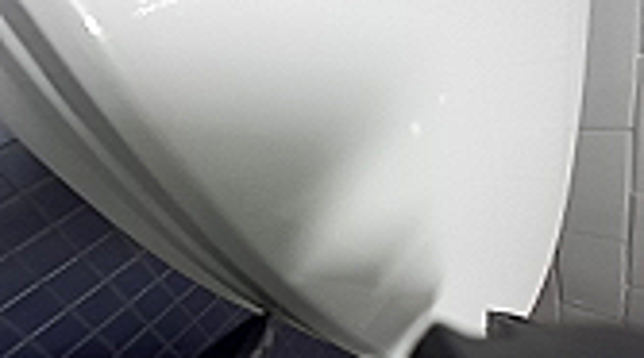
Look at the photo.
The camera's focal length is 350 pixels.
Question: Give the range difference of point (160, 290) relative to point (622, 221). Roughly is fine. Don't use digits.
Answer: four inches

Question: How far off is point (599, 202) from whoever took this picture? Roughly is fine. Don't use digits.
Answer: seventeen inches

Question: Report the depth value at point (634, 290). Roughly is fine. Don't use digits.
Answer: eighteen inches

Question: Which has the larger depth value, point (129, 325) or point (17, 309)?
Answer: point (129, 325)

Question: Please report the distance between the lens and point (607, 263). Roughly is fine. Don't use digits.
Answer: eighteen inches

